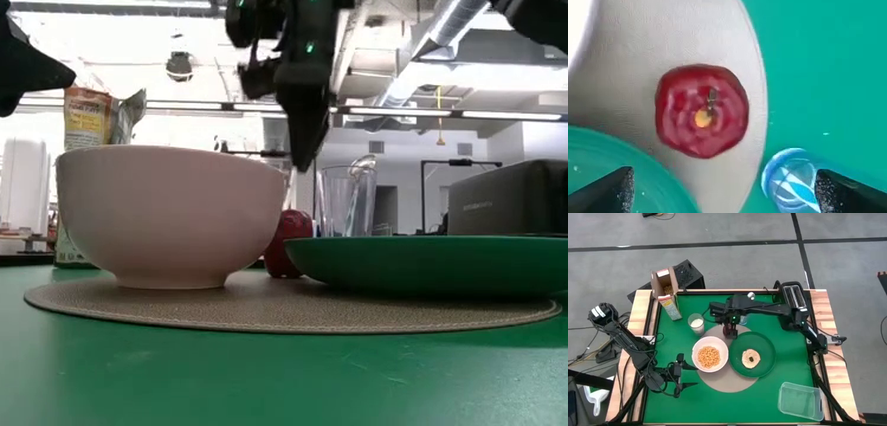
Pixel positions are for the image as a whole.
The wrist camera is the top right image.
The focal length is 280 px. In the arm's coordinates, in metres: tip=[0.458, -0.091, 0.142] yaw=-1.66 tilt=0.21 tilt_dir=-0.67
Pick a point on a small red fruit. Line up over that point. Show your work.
Small red fruit: pixel (704, 112)
Spot straight below the gripper: (707, 148)
Offset right in the picture ≈ -0.003 m
Offset up in the picture ≈ 0.021 m
Picture right, in the arm's axes = (cos(yaw), sin(yaw)) = (cos(-1.66), sin(-1.66)) = (-0.089, -0.996)
Picture up, in the arm's axes = (-sin(yaw), cos(yaw)) = (0.996, -0.089)
Move = offset right × picture right + offset up × picture up = -0.003 × (-0.089, -0.996) + 0.021 × (0.996, -0.089) = (0.021, 0.001) m
Goal = tip + move = (0.458, -0.091) + (0.021, 0.001) = (0.479, -0.090) m
Length of the move = √(0.021² + 0.001²) = 0.021 m
Lined up already (within 0.02 m)? 0.021 ≥ 0.02, so no
